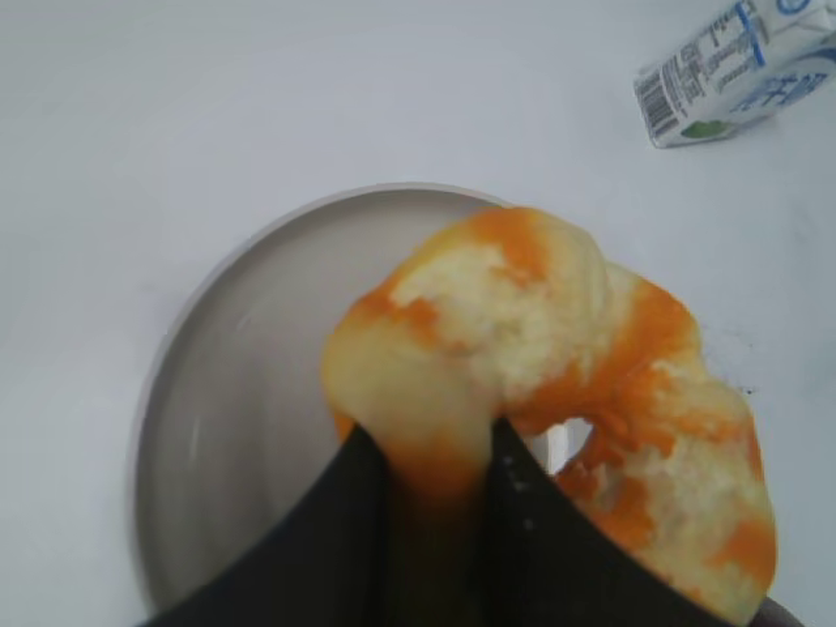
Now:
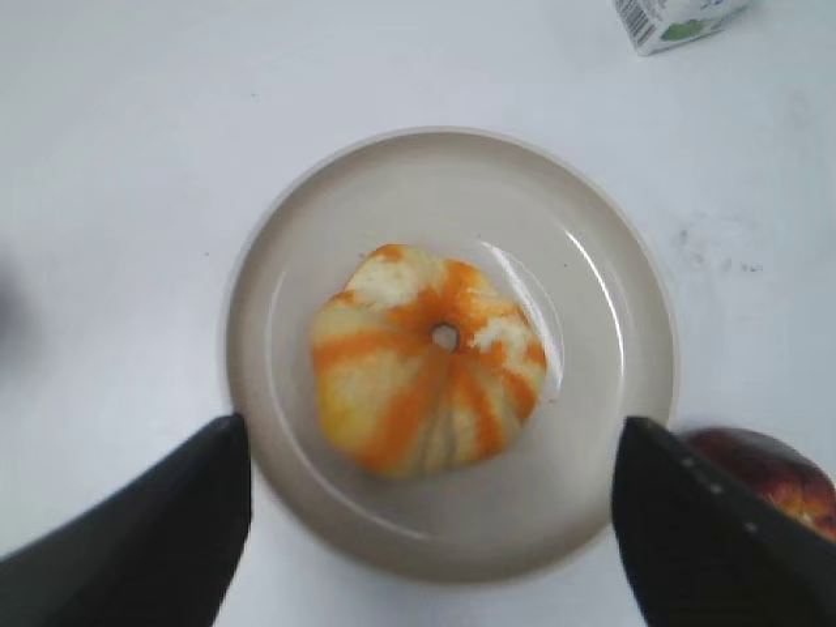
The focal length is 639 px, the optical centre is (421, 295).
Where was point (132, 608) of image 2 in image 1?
on the gripper
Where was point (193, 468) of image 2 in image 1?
on the gripper
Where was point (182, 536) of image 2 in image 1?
on the gripper
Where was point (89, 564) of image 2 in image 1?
on the gripper
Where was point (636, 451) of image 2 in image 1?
on the gripper
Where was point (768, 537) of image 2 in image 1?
on the gripper
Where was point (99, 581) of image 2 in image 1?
on the gripper
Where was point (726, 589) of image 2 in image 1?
on the gripper
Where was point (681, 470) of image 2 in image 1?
on the gripper
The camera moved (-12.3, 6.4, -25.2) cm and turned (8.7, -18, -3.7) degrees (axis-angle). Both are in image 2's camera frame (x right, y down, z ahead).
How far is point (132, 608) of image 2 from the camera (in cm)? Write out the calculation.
In image 1: it moves with the camera, so can't triangulate
Estimated depth ~ 7.6 cm
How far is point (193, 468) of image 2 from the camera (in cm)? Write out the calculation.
In image 1: it moves with the camera, so can't triangulate
Estimated depth ~ 9.6 cm
